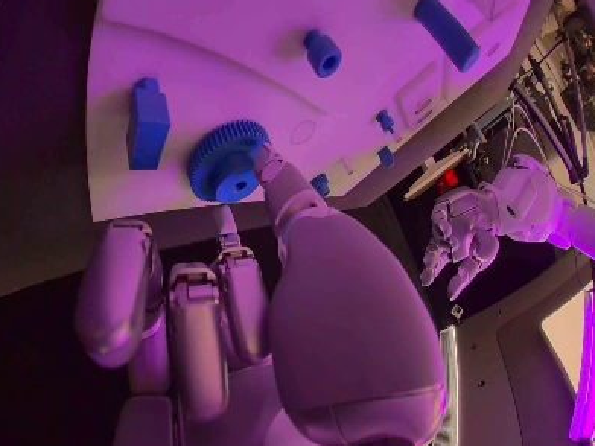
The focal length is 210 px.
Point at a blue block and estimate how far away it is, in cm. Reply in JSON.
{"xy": [148, 124], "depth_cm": 5.8}
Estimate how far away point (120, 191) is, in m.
0.10
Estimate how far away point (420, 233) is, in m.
2.31
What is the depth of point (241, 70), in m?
0.09
